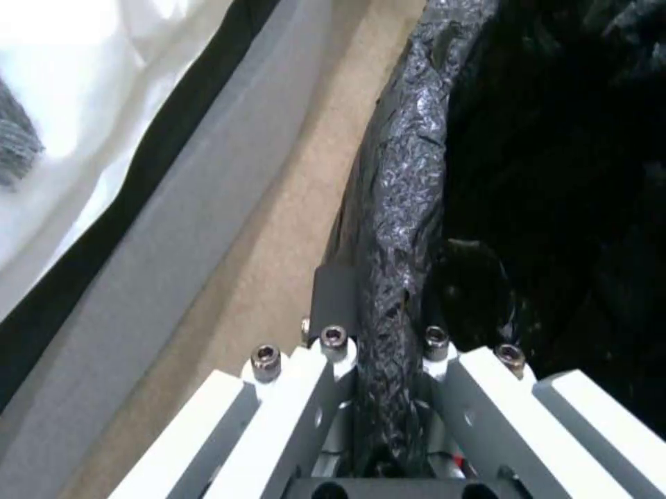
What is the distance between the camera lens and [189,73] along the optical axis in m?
0.405

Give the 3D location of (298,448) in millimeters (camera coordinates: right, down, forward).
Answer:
(-8, 32, 75)

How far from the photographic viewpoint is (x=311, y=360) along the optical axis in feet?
0.294

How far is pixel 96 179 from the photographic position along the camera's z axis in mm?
273

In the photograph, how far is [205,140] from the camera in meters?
0.462

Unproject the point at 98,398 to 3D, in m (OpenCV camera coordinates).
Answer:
(-0.311, 0.143, 0.441)

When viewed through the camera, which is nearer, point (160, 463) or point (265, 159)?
point (160, 463)

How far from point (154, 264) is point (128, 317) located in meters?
0.061

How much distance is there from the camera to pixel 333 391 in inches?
3.66

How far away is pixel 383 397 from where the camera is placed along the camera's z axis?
0.087 meters

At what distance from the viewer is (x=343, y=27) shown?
901 millimetres

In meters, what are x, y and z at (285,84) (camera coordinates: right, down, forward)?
(-0.092, -0.231, 0.619)

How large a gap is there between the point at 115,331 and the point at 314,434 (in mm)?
440

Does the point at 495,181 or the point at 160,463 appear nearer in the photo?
the point at 160,463

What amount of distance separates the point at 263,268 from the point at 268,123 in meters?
0.190

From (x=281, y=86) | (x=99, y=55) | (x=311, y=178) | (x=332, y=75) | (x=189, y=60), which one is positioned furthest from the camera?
(x=332, y=75)

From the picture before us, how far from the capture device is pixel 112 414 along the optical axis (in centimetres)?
47.7

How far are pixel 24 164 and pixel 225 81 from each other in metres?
0.315

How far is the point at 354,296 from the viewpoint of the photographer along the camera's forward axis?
108mm

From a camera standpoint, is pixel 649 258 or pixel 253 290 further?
pixel 253 290

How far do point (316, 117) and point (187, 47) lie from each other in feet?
1.400

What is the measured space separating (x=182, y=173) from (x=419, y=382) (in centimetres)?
42.6

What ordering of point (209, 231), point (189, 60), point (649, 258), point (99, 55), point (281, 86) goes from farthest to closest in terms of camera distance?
point (281, 86) → point (209, 231) → point (189, 60) → point (99, 55) → point (649, 258)
